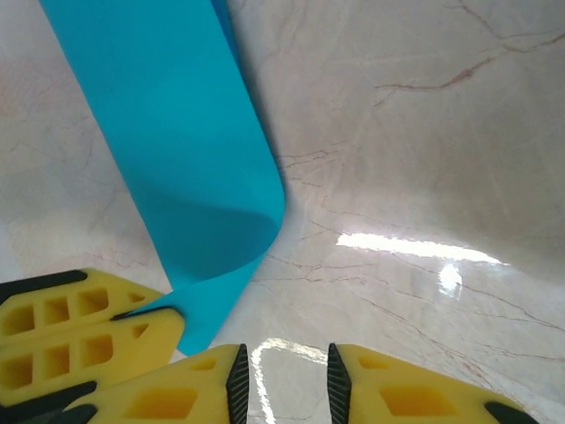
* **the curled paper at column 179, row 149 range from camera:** 6.5 inches
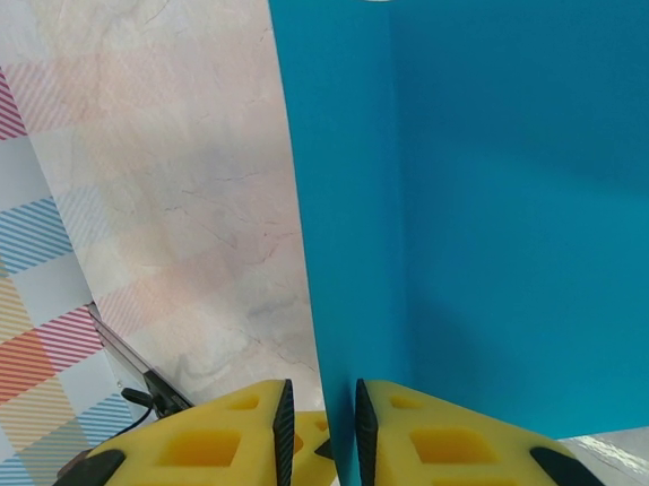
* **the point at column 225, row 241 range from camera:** 10.6 inches
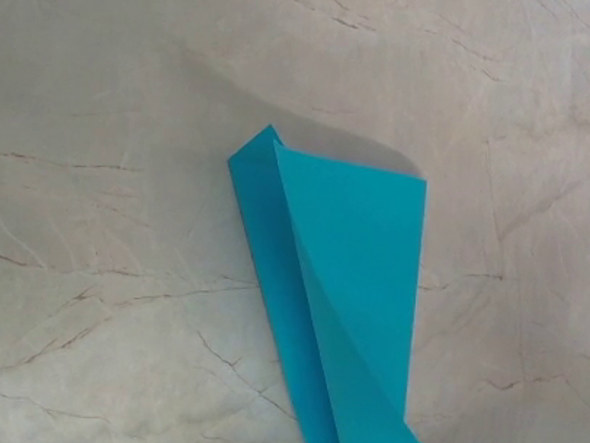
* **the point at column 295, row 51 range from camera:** 6.6 inches
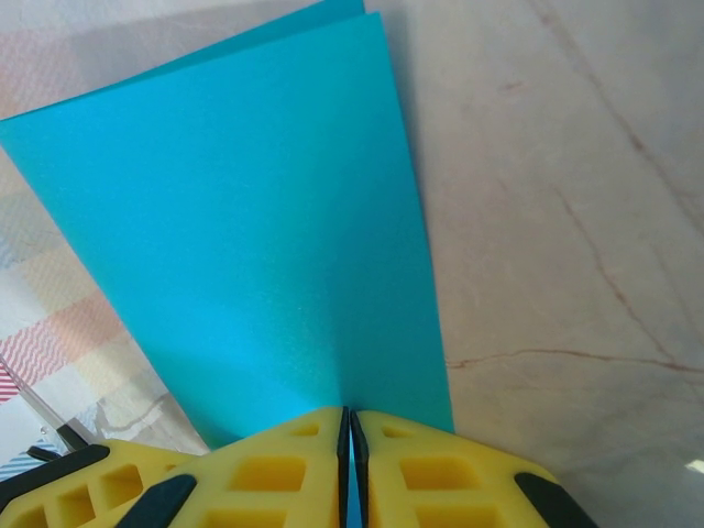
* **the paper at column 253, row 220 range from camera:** 2.9 inches
